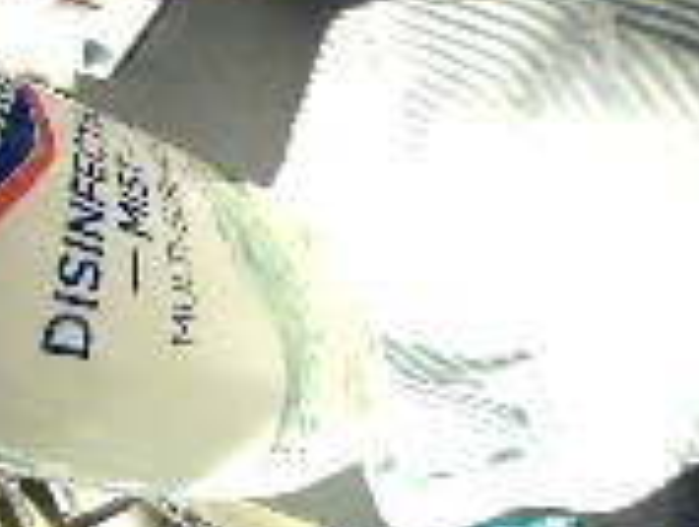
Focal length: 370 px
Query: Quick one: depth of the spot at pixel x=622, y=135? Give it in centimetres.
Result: 15.5 centimetres
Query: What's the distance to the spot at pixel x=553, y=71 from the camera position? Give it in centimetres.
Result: 16.6 centimetres
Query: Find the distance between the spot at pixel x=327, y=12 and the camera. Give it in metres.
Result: 0.267 metres
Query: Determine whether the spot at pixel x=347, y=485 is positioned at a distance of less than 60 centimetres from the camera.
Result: Yes
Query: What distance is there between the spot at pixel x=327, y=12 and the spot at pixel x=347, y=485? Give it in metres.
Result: 0.429 metres
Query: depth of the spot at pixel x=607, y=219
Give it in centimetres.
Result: 18.4 centimetres
